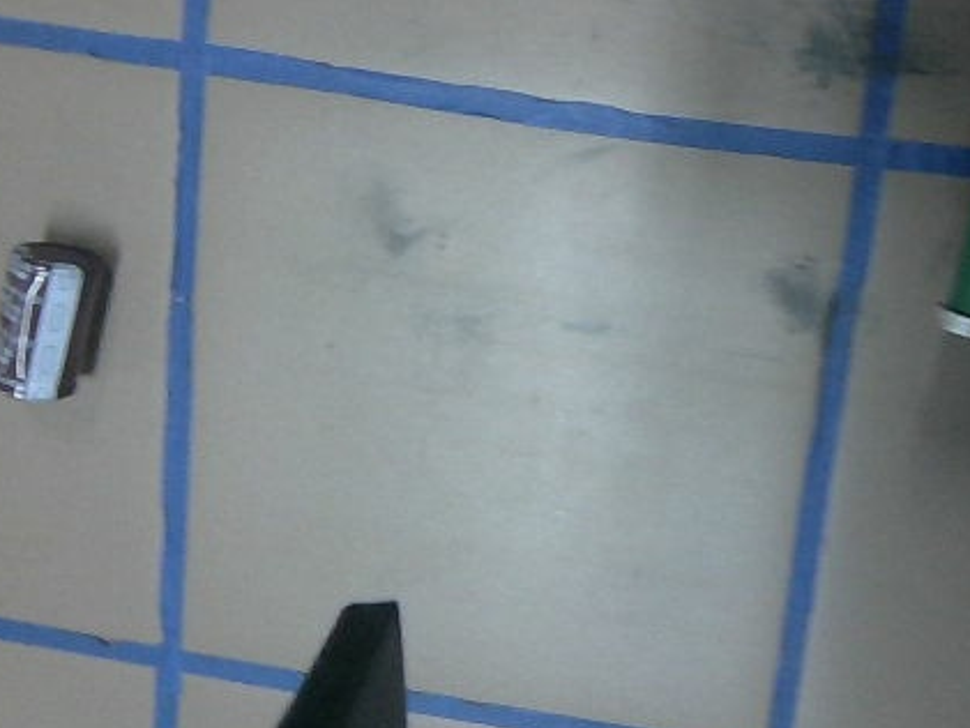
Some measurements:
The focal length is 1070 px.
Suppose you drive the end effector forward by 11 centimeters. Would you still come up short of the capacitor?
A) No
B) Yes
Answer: B
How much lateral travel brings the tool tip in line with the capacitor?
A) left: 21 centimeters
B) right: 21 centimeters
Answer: A
